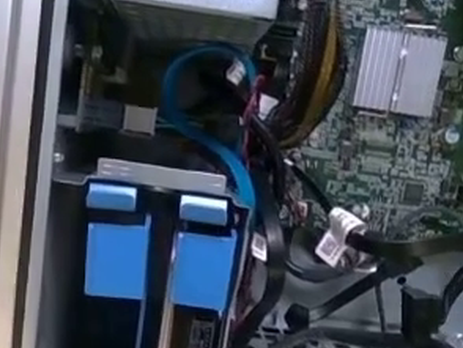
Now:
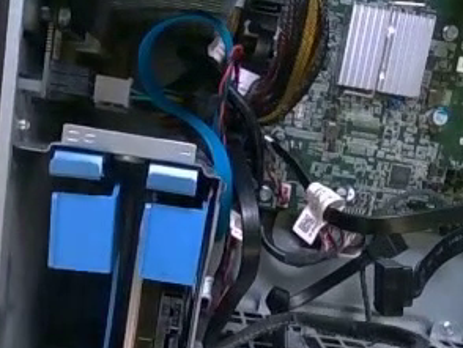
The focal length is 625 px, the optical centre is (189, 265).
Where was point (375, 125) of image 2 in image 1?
[389, 144]
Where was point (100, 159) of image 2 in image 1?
[133, 191]
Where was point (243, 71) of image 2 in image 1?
[263, 97]
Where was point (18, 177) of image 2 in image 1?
[52, 208]
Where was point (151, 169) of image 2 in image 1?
[183, 200]
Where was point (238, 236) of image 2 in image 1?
[261, 257]
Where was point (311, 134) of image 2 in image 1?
[326, 153]
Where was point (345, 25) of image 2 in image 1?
[359, 48]
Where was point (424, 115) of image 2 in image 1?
[436, 134]
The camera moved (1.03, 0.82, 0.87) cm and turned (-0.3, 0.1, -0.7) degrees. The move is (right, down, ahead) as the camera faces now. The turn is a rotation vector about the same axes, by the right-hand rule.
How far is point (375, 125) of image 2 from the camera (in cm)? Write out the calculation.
Match in image 1: (389, 144)
Lens distortion: small
With the camera's turn undone = (389, 144) rotated by (0.3, -0.1, 0.7) degrees = (389, 143)
Disparity in y = 143 - 125 = 18 px
Pixels from centre = 143 - 265 = -122 px
Depth = (focal length × move down - pixels from centre × move ahead) / disparity = (625 × 0.82 - (-122) × 0.87) / 18 = (512.5 - (-106.14)) / 18 = 618.64 / 18 = 34.4 cm
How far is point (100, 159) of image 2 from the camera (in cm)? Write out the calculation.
Match in image 1: (133, 191)
Lens distortion: small
With the camera's turn undone = (133, 191) rotated by (0.3, -0.1, 0.7) degrees = (133, 187)
Disparity in x = 133 - 100 = 33 px
Pixels from centre = 133 - 189 = -56 px
Depth = (focal length × move right - pixels from centre × move ahead) / disparity = (625 × 1.03 - (-56) × 0.87) / 33 = (643.75 - (-48.72)) / 33 = 692.47 / 33 = 21.0 cm
